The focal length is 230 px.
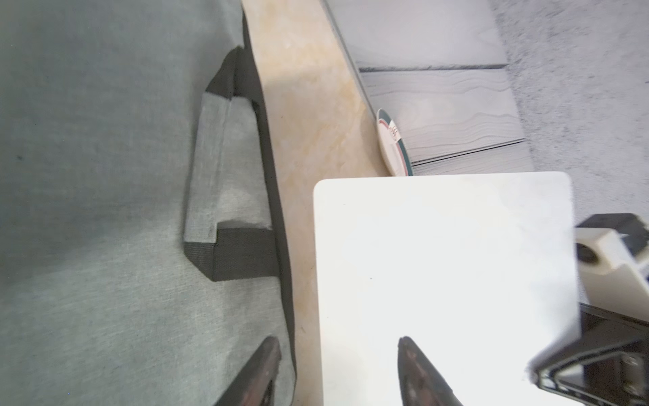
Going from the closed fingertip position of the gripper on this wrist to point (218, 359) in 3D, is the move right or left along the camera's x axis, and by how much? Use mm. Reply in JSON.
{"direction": "left", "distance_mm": 82}

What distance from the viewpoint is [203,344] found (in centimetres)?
16.2

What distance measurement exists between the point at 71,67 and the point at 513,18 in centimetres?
52.4

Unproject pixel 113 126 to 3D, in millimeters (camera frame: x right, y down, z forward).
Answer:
(-141, -51, 147)

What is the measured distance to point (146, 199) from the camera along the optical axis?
0.496 ft

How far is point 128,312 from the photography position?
13.7 cm

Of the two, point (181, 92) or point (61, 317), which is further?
point (181, 92)

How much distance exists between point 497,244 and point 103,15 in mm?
317

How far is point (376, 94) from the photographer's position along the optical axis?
482mm

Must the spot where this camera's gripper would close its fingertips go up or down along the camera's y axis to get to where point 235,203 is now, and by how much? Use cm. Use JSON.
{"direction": "up", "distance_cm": 5.6}

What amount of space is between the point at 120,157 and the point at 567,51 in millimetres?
554

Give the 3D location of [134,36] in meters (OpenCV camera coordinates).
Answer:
(-0.142, -0.119, 0.165)

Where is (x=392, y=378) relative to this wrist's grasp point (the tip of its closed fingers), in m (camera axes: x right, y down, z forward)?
(0.044, 0.059, 0.063)

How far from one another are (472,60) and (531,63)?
8.5 centimetres

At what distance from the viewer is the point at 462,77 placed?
1.335ft

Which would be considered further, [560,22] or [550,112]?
[550,112]

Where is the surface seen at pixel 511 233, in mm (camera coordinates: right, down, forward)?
(137, 16, 170)

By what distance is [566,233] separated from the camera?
175mm

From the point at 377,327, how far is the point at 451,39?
1.497 ft

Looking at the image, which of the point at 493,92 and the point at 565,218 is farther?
the point at 493,92

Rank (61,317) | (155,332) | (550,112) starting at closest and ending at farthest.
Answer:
(61,317) → (155,332) → (550,112)

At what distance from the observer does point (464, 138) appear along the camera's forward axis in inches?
17.77

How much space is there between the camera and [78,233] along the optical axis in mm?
128

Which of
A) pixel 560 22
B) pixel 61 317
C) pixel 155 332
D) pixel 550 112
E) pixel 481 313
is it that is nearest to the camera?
pixel 61 317

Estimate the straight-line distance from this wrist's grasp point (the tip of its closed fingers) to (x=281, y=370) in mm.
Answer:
121

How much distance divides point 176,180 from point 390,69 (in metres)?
0.438

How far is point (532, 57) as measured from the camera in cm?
35.5
